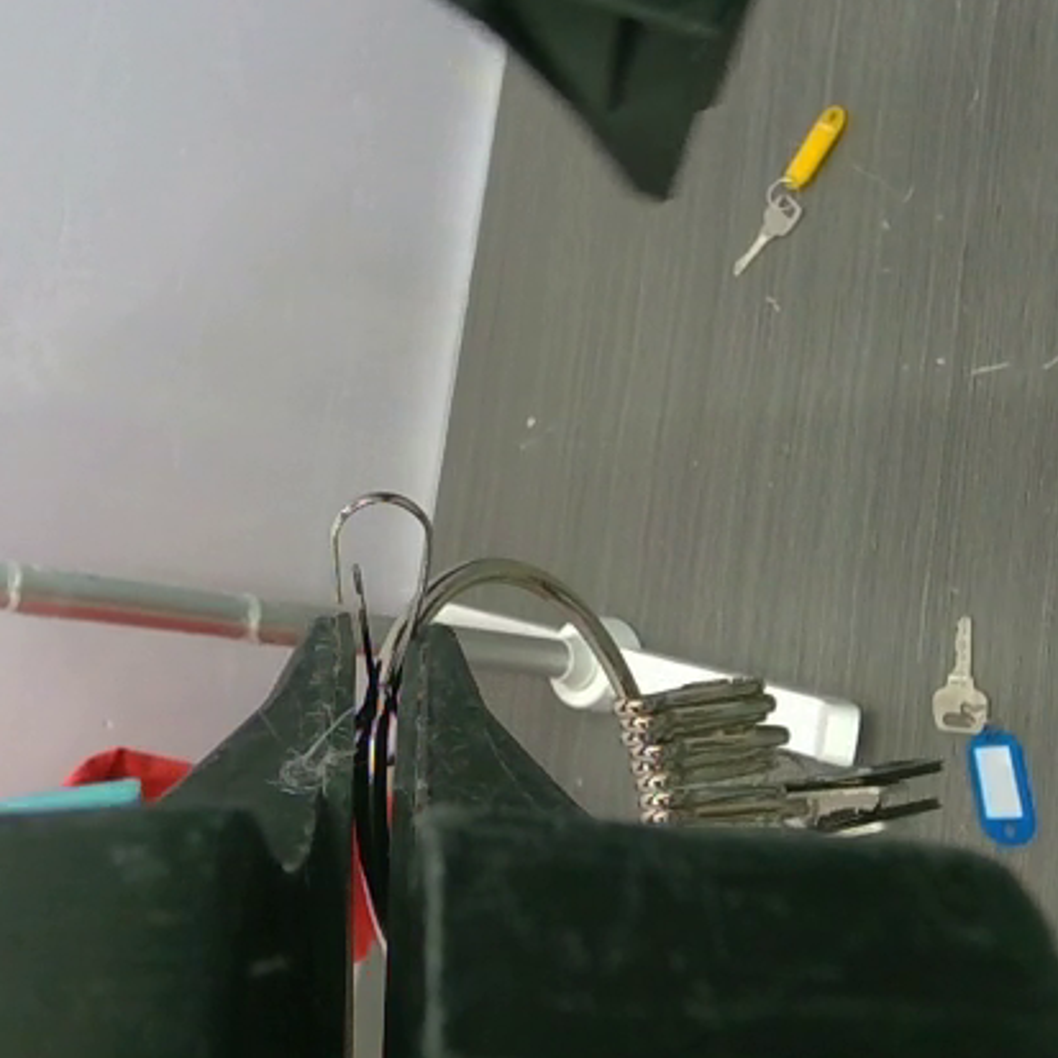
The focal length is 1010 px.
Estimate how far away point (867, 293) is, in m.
0.524
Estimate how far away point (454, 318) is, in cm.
84.1
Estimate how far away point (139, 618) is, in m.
0.461
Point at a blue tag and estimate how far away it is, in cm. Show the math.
Location: (997, 769)
Edges: (989, 725), (1013, 846)
Span in the image = sqrt((1013 - 989)**2 + (846 - 725)**2) = 123 px
True span ~ 5.1 cm
Depth = focal length * true span / span in the image = 1010 * 5.1 / 123 = 41.9 cm
